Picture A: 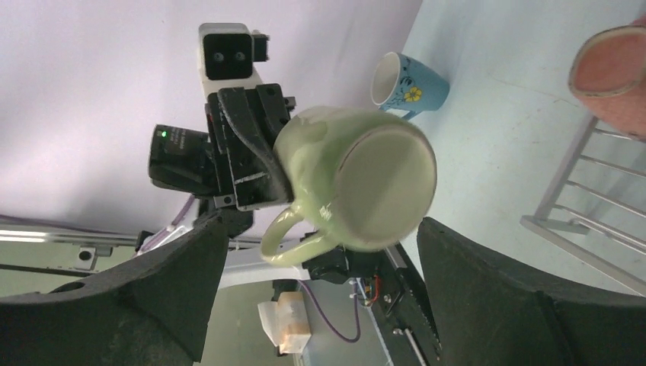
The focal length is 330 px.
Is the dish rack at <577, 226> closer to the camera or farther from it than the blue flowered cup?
closer
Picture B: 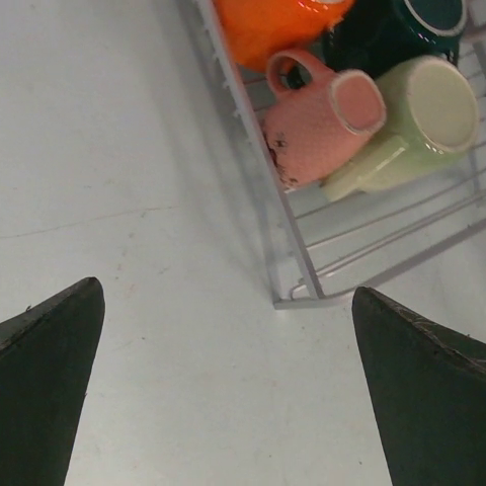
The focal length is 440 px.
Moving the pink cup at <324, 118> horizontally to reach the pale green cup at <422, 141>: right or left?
right
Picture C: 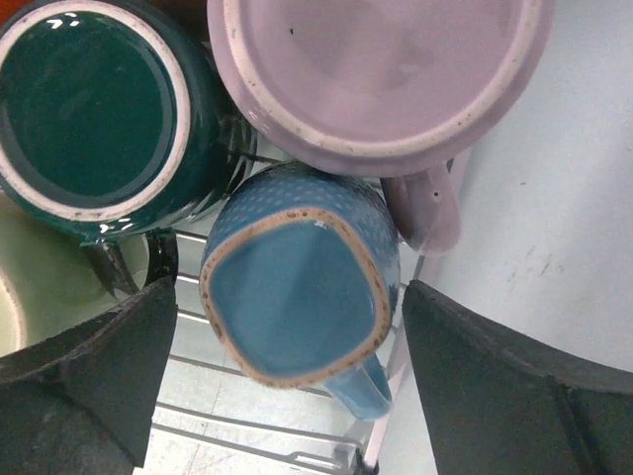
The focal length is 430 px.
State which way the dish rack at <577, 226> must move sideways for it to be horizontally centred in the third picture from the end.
left
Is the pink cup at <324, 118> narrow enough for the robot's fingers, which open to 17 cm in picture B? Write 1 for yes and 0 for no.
1
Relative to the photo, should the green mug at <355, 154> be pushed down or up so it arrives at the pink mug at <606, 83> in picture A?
up
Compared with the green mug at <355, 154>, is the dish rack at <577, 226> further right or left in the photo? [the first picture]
right
